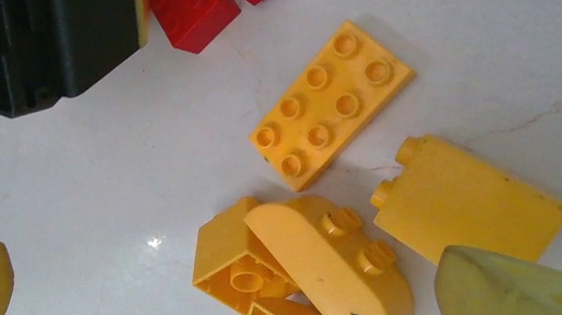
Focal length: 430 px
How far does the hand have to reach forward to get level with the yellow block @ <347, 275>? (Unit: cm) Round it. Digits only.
3
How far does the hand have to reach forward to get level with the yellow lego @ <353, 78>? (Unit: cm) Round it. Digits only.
8
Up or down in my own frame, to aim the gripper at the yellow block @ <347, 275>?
down
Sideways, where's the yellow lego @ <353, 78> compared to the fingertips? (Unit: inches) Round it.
right by 2
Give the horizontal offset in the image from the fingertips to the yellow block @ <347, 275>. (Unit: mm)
right by 39
